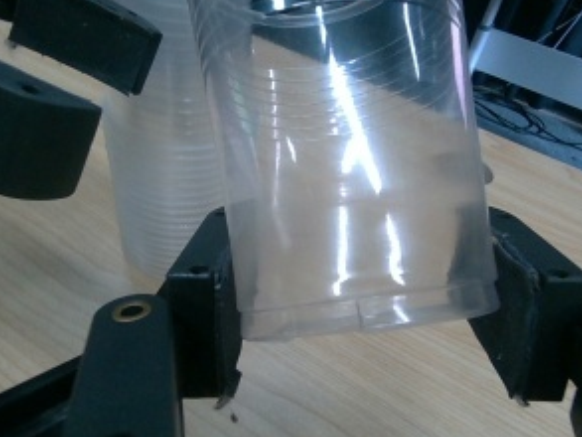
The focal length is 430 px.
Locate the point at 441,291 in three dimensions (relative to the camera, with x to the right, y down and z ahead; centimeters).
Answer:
(2.6, 1.2, 7.3)

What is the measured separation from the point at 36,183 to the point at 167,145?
96 millimetres

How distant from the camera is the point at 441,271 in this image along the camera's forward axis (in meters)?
0.073

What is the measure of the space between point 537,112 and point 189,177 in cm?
208.7

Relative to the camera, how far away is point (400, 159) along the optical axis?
0.074 m

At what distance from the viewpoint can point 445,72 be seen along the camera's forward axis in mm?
75

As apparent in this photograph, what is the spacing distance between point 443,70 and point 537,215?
312mm

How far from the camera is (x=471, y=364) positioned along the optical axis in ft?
0.746

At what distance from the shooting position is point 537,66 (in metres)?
1.426

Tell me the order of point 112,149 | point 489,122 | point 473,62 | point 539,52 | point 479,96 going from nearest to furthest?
point 112,149 < point 539,52 < point 473,62 < point 489,122 < point 479,96

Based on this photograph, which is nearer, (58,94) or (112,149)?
(58,94)

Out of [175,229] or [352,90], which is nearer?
[352,90]

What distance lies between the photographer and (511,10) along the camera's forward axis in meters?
1.710

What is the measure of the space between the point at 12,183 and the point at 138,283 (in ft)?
0.528

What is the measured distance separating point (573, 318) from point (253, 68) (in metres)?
0.069

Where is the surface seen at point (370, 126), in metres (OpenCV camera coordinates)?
(0.014, -0.016, 0.073)

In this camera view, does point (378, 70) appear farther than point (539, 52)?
No

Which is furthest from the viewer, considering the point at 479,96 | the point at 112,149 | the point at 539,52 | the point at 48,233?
the point at 479,96

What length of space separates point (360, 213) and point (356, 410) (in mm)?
159

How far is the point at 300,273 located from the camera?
0.238 feet

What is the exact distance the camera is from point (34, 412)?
65mm

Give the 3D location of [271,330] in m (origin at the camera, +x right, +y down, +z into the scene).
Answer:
(-0.003, 0.020, 0.076)

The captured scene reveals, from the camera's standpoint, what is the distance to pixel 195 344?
0.074m
